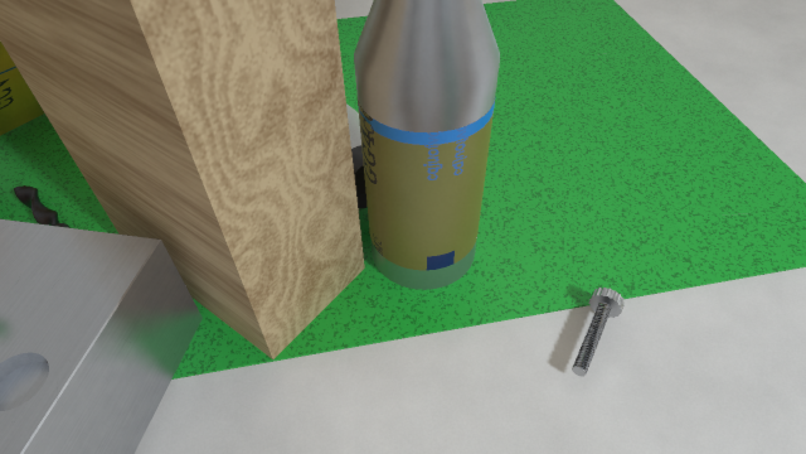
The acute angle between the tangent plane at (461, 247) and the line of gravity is 0 deg.
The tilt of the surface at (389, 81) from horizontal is 67 deg.
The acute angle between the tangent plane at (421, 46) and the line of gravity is 23 deg.
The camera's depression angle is 47 deg.
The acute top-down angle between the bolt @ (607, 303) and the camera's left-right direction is 59 deg.
